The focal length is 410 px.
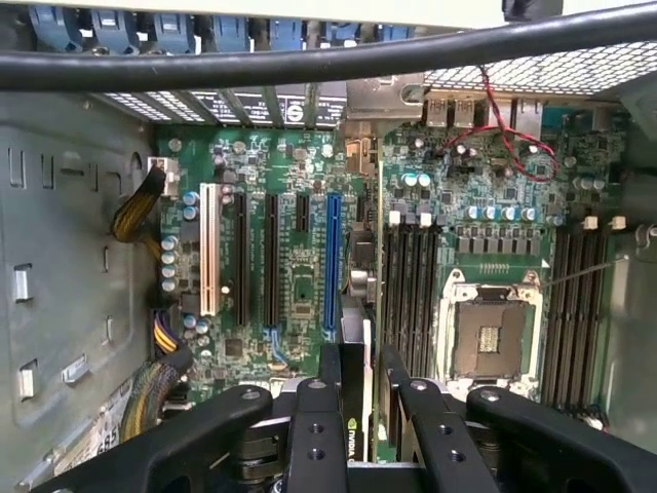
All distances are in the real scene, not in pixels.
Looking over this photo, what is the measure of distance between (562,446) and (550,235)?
235 mm

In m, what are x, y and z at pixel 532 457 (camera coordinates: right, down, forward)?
(0.047, 0.048, 0.092)

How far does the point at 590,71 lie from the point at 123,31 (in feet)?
0.680

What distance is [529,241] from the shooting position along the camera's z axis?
0.278 metres

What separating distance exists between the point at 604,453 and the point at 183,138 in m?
0.265

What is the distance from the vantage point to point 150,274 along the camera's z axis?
0.893ft

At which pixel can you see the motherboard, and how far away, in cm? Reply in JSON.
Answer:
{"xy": [492, 216], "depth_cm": 27.3}

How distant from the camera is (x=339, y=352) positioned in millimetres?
143

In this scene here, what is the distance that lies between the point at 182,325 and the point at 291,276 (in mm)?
81

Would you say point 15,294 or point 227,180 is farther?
point 227,180

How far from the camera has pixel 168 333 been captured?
0.244m

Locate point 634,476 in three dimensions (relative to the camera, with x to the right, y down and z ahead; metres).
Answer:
(0.055, 0.040, 0.072)

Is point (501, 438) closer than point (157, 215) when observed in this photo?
Yes

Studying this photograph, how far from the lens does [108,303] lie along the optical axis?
0.717 ft

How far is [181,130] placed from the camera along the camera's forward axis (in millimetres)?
265

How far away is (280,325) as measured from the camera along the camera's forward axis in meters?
0.281

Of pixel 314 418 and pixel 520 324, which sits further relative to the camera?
pixel 520 324

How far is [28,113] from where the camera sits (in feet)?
0.492
